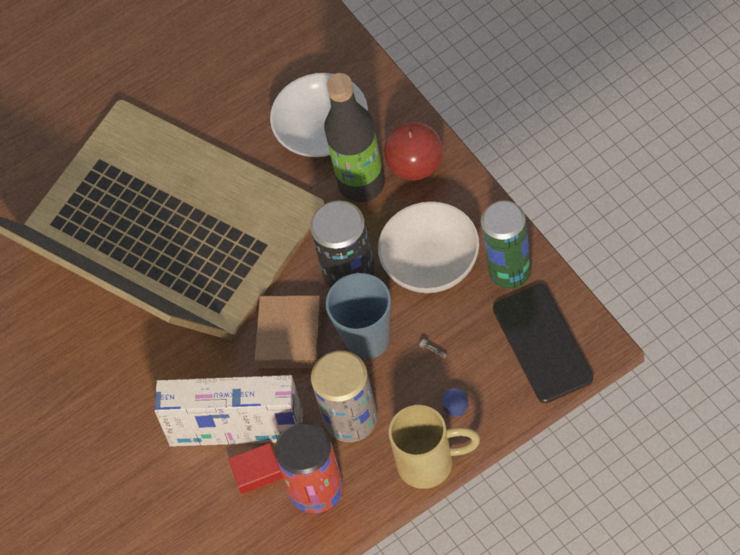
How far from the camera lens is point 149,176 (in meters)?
3.31

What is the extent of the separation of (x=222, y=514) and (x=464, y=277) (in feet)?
1.36

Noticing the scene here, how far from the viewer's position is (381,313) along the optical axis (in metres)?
3.15

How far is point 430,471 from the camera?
119.28 inches

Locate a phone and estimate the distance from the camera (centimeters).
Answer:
(543, 343), 313.3 centimeters

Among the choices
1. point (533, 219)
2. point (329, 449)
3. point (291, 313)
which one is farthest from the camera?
point (533, 219)

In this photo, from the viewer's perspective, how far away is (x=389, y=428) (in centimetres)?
301.1

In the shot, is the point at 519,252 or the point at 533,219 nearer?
the point at 519,252

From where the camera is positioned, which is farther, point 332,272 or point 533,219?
point 533,219

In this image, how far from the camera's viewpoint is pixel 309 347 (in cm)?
314.8

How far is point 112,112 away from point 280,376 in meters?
0.51

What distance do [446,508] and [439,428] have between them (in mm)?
981

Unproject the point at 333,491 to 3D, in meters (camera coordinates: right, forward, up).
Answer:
(-0.043, 3.037, -0.251)

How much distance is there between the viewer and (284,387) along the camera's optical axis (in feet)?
9.97

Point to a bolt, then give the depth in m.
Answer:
(434, 350), 3.146 m

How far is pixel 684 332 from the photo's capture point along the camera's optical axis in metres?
4.11

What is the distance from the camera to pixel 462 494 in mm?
4022

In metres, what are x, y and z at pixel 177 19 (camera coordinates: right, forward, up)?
(-0.256, 3.432, 0.342)

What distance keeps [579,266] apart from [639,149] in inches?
9.45
